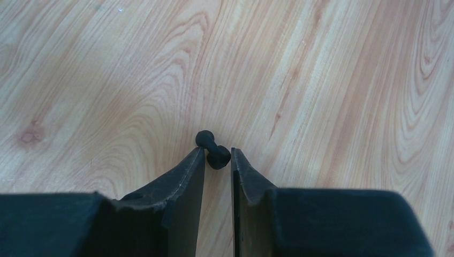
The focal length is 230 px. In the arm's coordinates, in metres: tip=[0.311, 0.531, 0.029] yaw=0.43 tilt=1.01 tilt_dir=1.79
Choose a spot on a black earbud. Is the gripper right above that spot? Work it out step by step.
Black earbud: at (218, 157)
Spot straight below the gripper: (214, 154)
Offset right in the picture ≈ 0.002 m
Offset up in the picture ≈ -0.002 m
Picture right, in the arm's axes = (cos(yaw), sin(yaw)) = (cos(0.43), sin(0.43)) = (0.909, 0.417)
Picture up, in the arm's axes = (-sin(yaw), cos(yaw)) = (-0.417, 0.909)
Move = offset right × picture right + offset up × picture up = 0.002 × (0.909, 0.417) + (-0.002) × (-0.417, 0.909) = (0.003, -0.001) m
Target = tip + move = (0.311, 0.531) + (0.003, -0.001) = (0.314, 0.530) m
Length of the move = √(0.003² + (-0.001)²) = 0.003 m
Lined up (within 0.02 m)? 0.003 < 0.02, so yes
